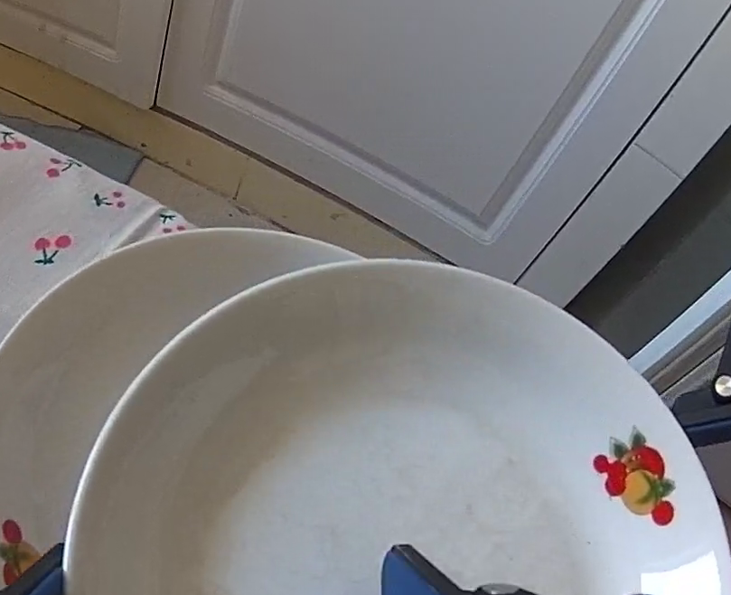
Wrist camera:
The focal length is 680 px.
depth of the surface at (158, 591) = 5 inches
depth of the surface at (586, 228) = 33 inches
depth of the surface at (58, 397) = 7 inches
depth of the surface at (544, 121) = 30 inches
